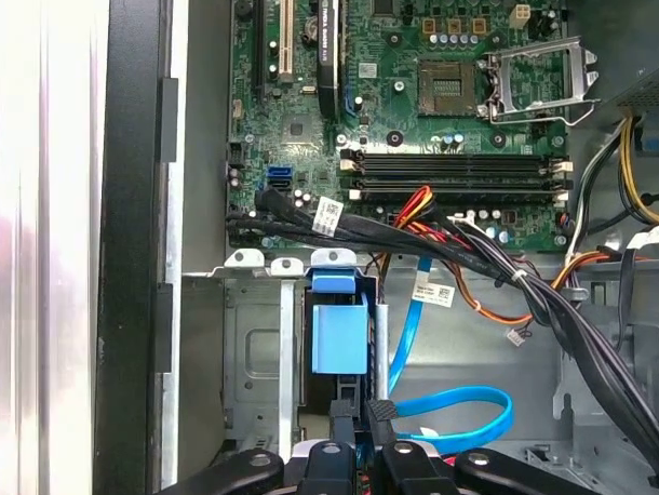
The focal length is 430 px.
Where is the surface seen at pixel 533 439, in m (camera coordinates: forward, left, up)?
(0.310, -0.150, -0.142)

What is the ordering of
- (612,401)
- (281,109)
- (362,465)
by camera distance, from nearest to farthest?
(362,465) < (612,401) < (281,109)

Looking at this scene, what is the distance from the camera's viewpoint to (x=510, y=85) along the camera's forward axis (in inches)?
12.20

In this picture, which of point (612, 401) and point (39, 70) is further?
point (39, 70)

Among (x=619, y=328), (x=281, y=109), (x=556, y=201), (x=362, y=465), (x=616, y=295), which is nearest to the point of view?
(x=362, y=465)

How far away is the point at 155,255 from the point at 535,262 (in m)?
0.27

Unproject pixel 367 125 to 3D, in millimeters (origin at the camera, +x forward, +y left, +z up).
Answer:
(313, -28, 88)

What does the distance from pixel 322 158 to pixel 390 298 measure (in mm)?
114

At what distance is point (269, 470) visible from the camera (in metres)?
0.10

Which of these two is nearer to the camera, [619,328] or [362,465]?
[362,465]

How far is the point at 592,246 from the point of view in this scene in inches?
12.28

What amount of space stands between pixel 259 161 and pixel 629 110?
0.26 metres

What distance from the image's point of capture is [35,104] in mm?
334

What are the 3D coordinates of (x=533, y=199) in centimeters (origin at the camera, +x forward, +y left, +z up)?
(29.6, -14.1, 3.3)

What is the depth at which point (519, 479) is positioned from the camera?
0.10 meters

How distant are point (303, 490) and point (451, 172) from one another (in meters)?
0.25

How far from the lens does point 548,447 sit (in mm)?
307

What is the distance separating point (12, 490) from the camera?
0.32 meters

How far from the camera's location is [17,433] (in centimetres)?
31.8

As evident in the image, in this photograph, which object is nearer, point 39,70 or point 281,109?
point 281,109

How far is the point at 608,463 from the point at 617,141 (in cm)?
21.5

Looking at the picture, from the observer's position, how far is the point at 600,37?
0.931 feet

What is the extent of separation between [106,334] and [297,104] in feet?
0.72
